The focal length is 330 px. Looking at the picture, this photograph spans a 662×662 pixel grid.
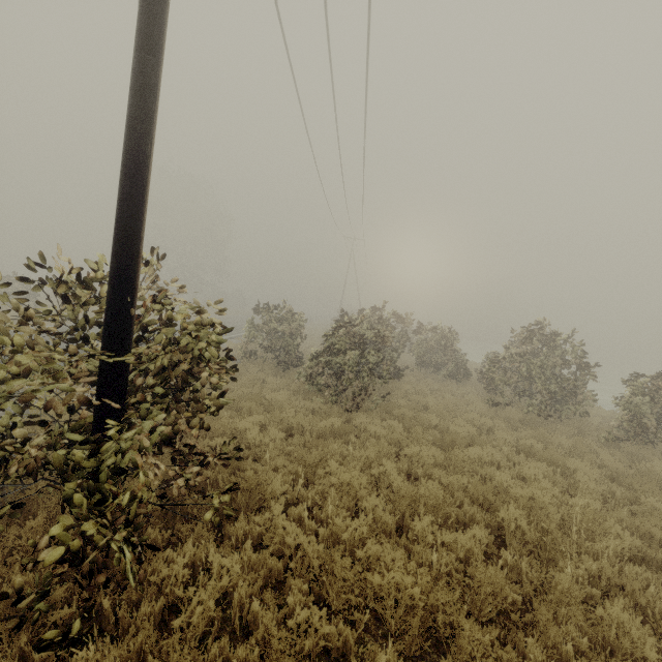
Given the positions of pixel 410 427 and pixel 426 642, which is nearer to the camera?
pixel 426 642

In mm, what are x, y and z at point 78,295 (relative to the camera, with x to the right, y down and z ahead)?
(-2992, -422, 3916)

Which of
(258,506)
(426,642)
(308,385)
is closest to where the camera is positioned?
(426,642)

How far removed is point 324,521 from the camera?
520 centimetres

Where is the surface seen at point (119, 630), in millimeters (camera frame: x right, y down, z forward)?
(-2021, 2861, 3162)

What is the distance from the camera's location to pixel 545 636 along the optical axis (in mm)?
3482

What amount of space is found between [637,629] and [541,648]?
4.42 feet

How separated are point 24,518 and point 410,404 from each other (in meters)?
10.1

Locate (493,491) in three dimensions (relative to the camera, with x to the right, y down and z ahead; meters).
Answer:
(3.24, 3.20, 6.58)

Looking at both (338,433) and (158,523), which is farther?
(338,433)

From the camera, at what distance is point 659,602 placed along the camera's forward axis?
3.85 m

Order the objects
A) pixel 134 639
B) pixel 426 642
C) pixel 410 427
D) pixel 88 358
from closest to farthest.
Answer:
pixel 134 639, pixel 426 642, pixel 88 358, pixel 410 427

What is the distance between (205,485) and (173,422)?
6.06 ft

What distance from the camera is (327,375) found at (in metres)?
10.8

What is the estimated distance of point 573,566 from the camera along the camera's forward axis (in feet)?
14.7

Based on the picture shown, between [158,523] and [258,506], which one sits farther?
[258,506]

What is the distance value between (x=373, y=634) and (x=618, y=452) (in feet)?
30.3

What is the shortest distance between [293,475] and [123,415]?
3.68 metres

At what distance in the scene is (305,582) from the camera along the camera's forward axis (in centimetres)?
402

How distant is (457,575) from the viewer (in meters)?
4.03

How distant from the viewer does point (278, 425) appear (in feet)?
27.5

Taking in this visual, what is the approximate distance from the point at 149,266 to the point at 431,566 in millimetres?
5488

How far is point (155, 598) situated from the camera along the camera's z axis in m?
3.64
